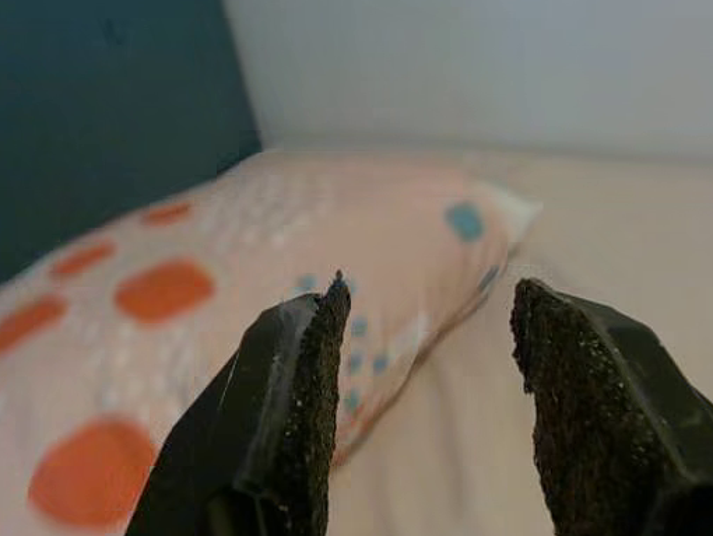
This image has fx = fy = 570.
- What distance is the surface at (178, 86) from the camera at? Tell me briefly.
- In this image, the depth of the surface at (178, 86) is roughly 820 mm.
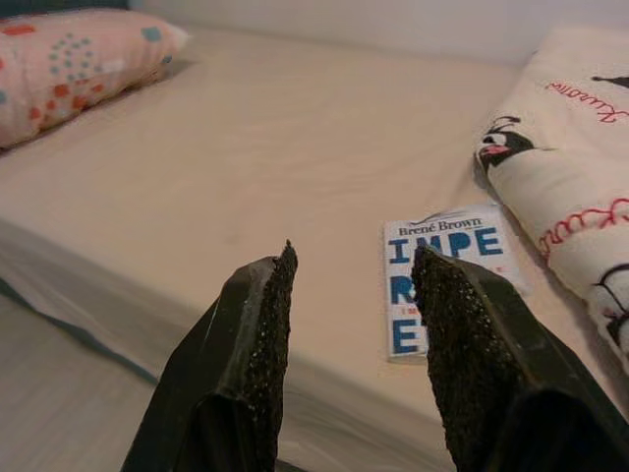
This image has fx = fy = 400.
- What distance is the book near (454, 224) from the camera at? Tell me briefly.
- In this image, the depth of the book near (454, 224) is roughly 488 mm.
